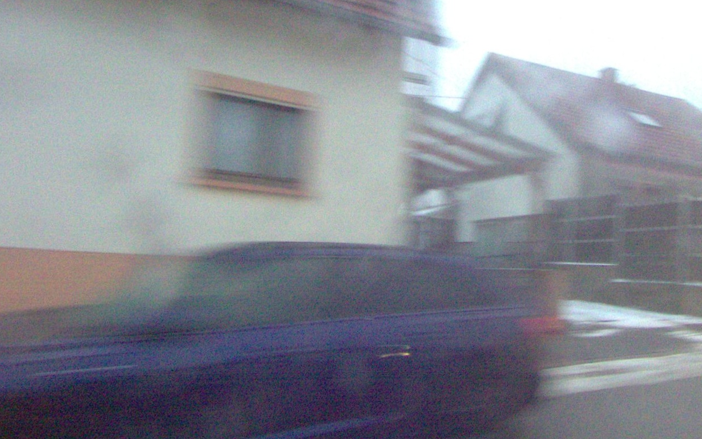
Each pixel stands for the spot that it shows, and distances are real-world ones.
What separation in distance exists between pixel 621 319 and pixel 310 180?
614 centimetres

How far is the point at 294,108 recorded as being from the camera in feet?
27.0

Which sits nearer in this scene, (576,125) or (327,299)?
(327,299)

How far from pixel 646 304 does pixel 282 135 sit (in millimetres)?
8816

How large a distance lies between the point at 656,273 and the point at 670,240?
0.79 metres

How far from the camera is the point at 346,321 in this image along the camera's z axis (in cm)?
353

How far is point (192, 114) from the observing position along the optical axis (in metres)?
7.46

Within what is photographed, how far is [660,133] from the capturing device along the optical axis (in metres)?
18.4

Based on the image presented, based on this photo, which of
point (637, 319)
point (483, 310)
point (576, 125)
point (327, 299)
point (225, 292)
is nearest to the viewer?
point (225, 292)

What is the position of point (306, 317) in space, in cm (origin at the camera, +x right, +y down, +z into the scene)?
(-27, 57, 342)

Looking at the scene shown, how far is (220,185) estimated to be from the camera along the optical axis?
7.54 m

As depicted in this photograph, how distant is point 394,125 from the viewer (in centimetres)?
854

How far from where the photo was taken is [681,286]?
36.4 feet

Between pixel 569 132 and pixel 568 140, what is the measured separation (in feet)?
0.89

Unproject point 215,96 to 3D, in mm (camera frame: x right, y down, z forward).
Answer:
(-1796, -1574, 7866)

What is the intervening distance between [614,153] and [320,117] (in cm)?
1245

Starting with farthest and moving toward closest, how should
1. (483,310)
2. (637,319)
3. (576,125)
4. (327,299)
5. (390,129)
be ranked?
(576,125), (637,319), (390,129), (483,310), (327,299)

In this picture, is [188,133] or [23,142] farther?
[188,133]

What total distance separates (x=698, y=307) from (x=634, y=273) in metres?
1.82

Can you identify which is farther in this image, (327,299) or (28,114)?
(28,114)

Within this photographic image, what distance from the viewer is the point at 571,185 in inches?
636

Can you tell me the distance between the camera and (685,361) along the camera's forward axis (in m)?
6.65

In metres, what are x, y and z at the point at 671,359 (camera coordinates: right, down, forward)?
(4.07, 1.71, 6.68)
